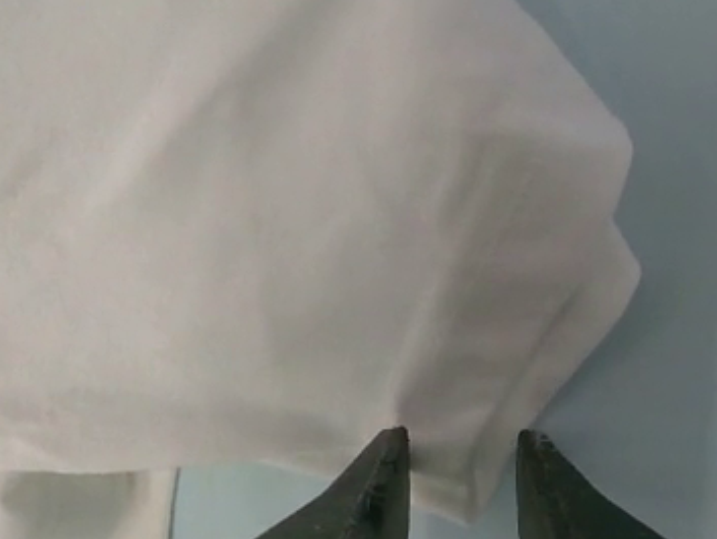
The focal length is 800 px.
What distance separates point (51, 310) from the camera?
0.443ft

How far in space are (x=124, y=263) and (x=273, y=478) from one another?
0.191 feet

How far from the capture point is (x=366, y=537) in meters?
0.091

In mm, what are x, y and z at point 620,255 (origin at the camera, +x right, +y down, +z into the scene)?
(43, -2, 126)

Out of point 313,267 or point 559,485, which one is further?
point 313,267

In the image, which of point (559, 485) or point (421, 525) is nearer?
point (559, 485)

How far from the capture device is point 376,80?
0.125m

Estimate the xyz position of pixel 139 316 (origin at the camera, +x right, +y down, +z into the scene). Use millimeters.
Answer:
(-35, 8, 135)

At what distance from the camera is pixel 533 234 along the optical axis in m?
0.125

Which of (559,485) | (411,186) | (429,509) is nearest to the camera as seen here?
(559,485)

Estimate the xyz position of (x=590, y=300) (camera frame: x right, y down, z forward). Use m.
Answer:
(0.038, 0.005, 0.128)

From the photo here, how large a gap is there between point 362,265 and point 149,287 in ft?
0.113

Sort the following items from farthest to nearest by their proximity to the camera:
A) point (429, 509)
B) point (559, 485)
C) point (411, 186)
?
point (429, 509), point (411, 186), point (559, 485)

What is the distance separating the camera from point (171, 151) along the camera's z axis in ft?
0.422

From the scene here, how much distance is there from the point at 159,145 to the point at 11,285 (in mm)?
33

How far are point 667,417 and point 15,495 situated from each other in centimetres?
11.7

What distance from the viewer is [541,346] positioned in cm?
13.1

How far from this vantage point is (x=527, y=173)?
0.122 metres

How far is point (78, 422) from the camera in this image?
0.462ft

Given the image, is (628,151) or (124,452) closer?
(628,151)

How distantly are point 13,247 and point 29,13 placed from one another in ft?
0.114

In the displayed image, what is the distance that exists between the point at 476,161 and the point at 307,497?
0.080 metres

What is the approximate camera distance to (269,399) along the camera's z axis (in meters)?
0.140
